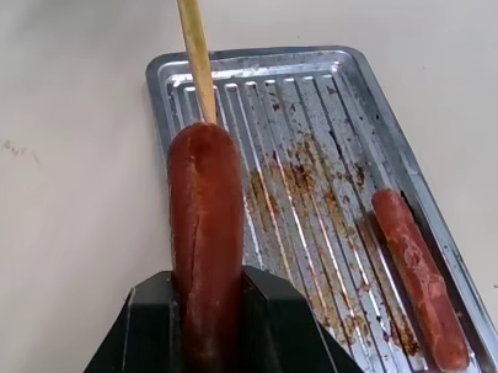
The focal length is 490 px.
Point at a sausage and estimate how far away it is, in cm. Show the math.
Location: (421, 277)
Edges: (385, 188), (459, 371)
Size in pixels = sqrt((459 - 385)^2 + (371 - 188)^2) = 197 px
Actual size: about 9.1 cm
Depth = focal length * actual size / size in pixels = 490 * 9.1 / 197 = 22.6 cm
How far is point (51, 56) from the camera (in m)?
0.303
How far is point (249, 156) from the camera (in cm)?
26.3
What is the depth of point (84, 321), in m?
0.228
